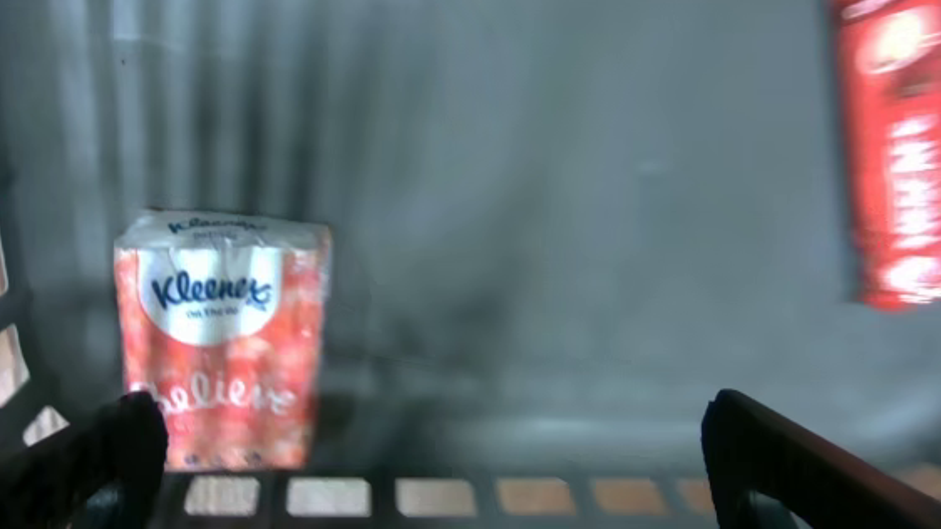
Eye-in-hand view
1. What's the range from the camera to the packet @ x=221, y=275 (m)? A rough figure will do. Number only.
0.14
2. the packet @ x=221, y=275, width
(in m) A rough figure will do. Number only.
0.05
3. Estimate the physical length of the packet @ x=221, y=275 from the picture. (in m) A rough figure will do. Number only.
0.07
